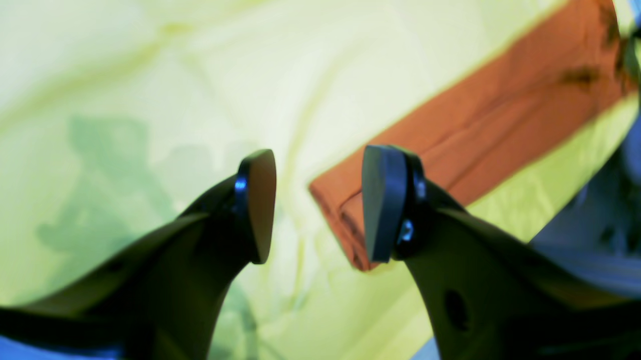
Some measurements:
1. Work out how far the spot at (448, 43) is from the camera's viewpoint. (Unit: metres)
0.329
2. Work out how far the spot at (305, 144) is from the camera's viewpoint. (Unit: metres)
0.252
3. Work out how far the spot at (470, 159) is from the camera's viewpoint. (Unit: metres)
0.325
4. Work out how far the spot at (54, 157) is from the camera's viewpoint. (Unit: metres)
0.181
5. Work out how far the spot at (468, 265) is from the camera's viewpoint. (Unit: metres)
0.067
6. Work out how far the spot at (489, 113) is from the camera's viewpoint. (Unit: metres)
0.343
